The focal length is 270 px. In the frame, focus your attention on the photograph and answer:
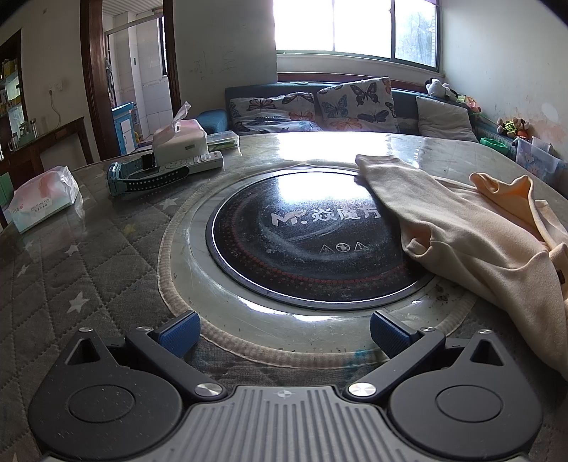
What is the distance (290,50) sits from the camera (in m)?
2.140

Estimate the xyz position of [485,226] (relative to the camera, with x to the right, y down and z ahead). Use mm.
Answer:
(189, -22, 196)

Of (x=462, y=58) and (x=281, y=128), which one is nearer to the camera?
(x=281, y=128)

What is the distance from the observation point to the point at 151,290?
0.181m

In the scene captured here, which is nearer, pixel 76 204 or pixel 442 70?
pixel 76 204

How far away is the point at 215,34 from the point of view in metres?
1.450

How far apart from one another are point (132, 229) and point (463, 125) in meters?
2.589

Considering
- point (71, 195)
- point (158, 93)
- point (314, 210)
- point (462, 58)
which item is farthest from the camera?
point (158, 93)

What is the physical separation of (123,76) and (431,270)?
460.3cm

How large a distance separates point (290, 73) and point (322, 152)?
6.801ft

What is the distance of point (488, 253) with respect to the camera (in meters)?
0.165

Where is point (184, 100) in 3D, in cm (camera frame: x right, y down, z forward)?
(-80.0, -118.4, 173.4)

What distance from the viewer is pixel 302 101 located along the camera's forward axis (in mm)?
1697

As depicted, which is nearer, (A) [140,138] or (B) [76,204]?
(B) [76,204]

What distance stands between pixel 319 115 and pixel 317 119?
0.035m

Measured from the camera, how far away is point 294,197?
29.2 cm

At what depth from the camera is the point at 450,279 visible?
176 millimetres

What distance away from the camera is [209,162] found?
0.355 metres

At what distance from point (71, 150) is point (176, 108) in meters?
1.063

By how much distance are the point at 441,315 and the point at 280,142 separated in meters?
0.419

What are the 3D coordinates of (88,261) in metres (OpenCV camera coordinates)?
(-0.196, 0.012, 0.208)

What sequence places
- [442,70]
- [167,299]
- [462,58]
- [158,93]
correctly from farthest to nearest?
[158,93] > [442,70] > [462,58] > [167,299]

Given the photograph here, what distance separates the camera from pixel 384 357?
0.135 meters
